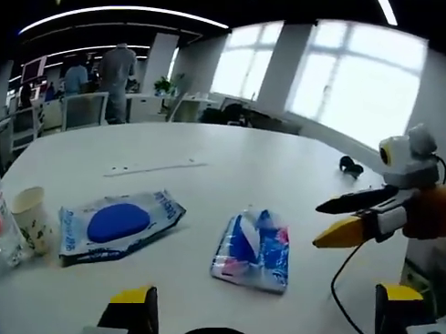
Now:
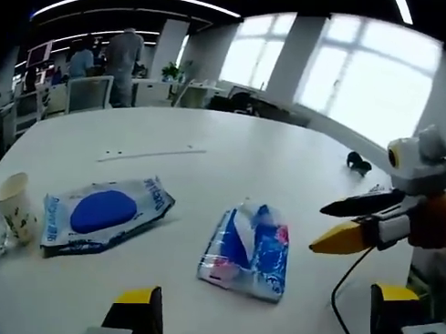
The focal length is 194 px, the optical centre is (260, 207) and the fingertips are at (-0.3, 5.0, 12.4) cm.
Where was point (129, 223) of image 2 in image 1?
[144, 232]
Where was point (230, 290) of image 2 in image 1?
[240, 285]
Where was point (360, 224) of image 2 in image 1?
[361, 217]
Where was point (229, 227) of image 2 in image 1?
[235, 231]
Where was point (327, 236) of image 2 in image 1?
[330, 231]
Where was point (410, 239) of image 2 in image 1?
[405, 231]
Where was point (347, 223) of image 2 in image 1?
[347, 218]
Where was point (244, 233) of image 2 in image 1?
[250, 235]
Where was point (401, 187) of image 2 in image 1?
[394, 182]
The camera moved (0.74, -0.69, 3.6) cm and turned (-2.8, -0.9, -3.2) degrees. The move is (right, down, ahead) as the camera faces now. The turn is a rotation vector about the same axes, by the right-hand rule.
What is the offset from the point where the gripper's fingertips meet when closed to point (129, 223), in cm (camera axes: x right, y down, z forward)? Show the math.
In image 1: (144, 232)
Lens distortion: too large to triangulate
Depth ≈ 21.9 cm
Right of the camera ≈ -17.7 cm
Down from the camera ≈ 2.2 cm
Offset = (right, down, depth) - fingertips = (-17.7, 2.2, 21.9) - (-0.3, 5.0, 12.4) = (-17.4, -2.8, 9.5) cm
Between the fingers? no
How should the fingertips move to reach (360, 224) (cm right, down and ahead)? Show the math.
In image 1: (361, 217)
Lens distortion: too large to triangulate
Depth ≈ 15.0 cm
Right of the camera ≈ 8.6 cm
Down from the camera ≈ 1.5 cm
Offset = (right, down, depth) - fingertips = (8.6, 1.5, 15.0) - (-0.3, 5.0, 12.4) = (8.9, -3.5, 2.6) cm
Between the fingers? no
